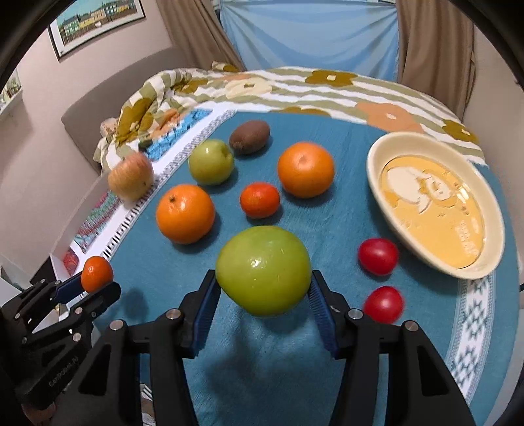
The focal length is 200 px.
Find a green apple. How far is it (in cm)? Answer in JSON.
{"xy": [262, 268], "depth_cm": 8.9}
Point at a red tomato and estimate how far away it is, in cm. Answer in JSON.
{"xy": [377, 253], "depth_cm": 13.5}
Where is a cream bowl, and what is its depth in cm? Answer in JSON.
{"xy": [390, 147], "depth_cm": 19.8}
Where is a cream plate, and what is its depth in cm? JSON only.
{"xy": [434, 199], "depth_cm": 16.8}
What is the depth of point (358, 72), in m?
1.00
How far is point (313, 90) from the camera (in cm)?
76.3
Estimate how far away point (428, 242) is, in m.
0.15
